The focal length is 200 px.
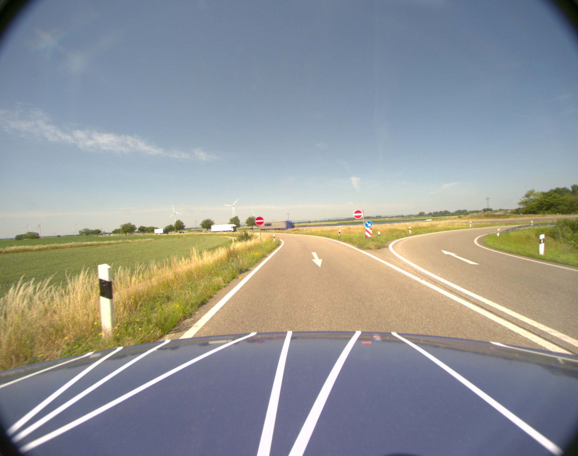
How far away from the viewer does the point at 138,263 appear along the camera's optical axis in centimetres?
1980

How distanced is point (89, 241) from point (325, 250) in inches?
2239

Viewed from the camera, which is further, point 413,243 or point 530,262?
point 413,243

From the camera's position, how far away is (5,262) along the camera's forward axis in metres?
23.1

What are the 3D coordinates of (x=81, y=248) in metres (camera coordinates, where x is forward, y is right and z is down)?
(37.04, -38.04, 3.34)

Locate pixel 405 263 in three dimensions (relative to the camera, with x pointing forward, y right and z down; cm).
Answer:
(867, 492, 144)

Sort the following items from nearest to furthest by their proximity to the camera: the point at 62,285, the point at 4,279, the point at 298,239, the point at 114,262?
the point at 62,285, the point at 4,279, the point at 114,262, the point at 298,239

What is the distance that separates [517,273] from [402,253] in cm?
502

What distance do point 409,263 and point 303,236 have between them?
27804 millimetres

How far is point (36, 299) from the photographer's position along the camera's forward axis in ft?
34.3

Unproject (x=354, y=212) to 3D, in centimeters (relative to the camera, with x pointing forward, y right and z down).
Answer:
(1738, 555, -151)

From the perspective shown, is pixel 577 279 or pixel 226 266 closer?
pixel 577 279

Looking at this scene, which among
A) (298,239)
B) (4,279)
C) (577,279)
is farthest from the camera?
(298,239)

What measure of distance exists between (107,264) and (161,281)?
67.4ft

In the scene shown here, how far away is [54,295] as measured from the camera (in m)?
11.1

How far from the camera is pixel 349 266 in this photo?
8493 mm

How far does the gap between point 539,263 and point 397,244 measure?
8118 millimetres

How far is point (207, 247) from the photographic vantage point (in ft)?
99.8

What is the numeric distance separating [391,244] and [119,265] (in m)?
24.2

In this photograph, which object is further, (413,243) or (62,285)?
(413,243)

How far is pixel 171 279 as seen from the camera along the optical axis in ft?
21.4

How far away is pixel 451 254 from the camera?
11359 millimetres

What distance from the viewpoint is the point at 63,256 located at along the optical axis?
89.6 feet
